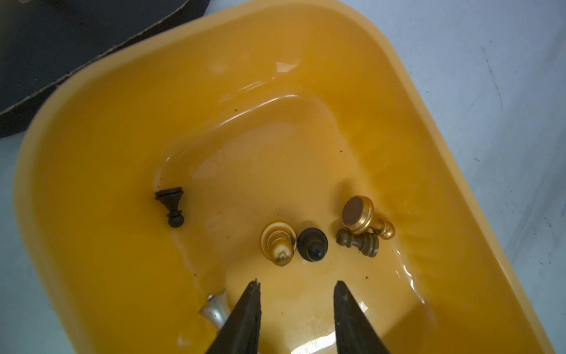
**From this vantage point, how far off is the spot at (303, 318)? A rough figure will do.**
0.13 m

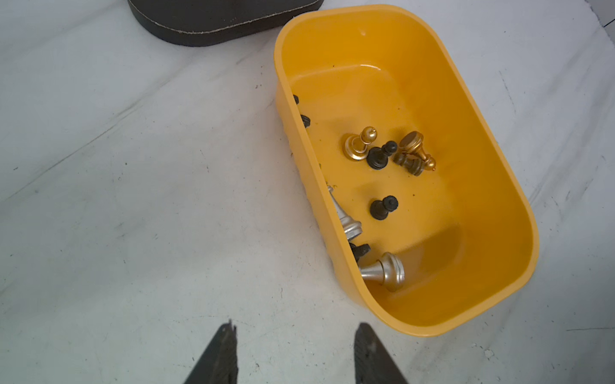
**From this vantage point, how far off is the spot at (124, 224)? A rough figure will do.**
0.21 m

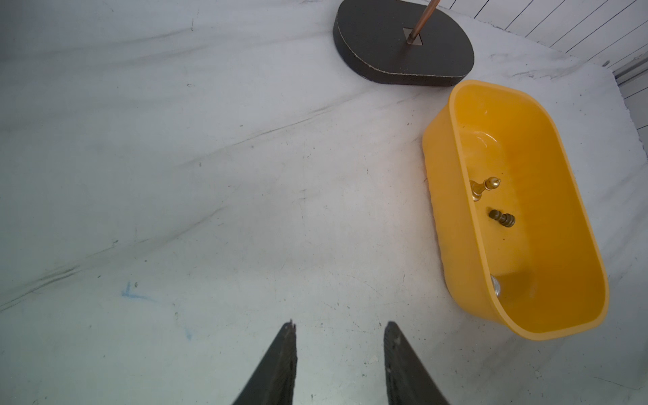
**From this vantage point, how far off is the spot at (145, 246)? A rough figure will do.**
0.17 m

